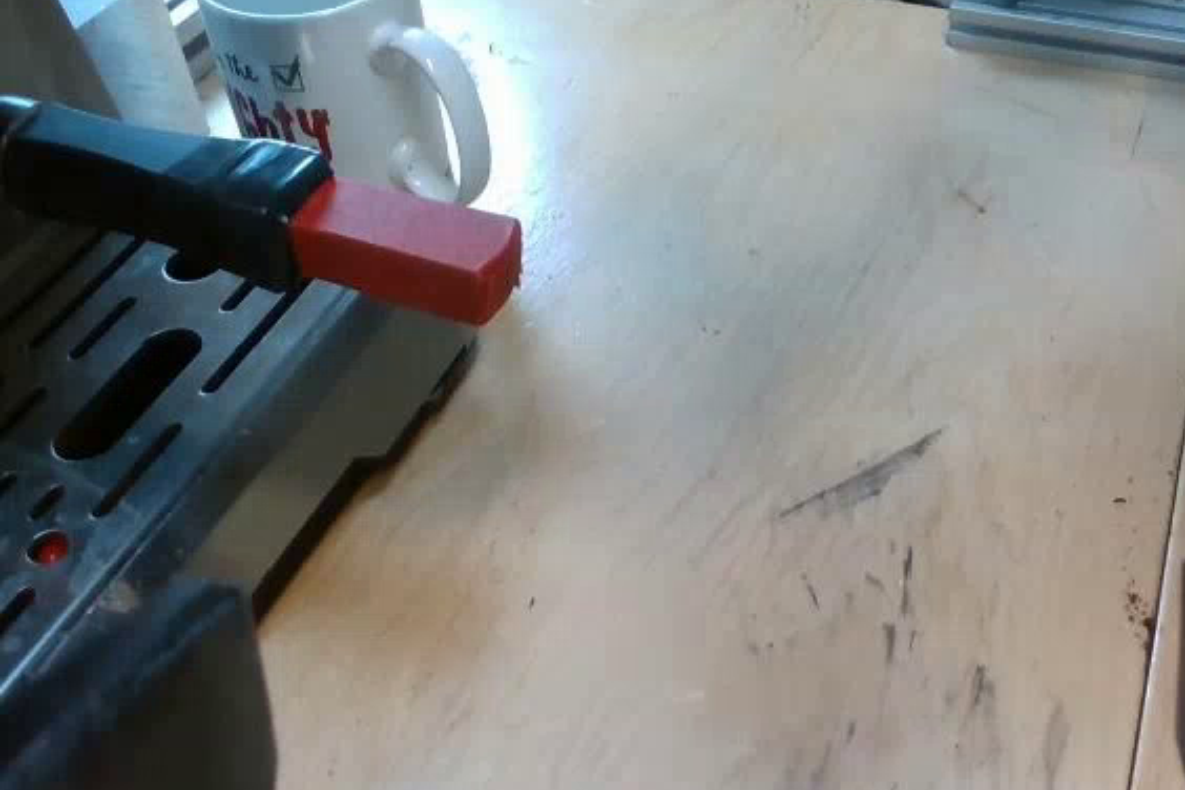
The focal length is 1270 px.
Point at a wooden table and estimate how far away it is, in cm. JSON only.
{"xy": [841, 366], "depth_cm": 46.0}
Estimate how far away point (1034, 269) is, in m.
0.495
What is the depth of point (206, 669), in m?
0.105
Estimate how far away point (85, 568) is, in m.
0.331
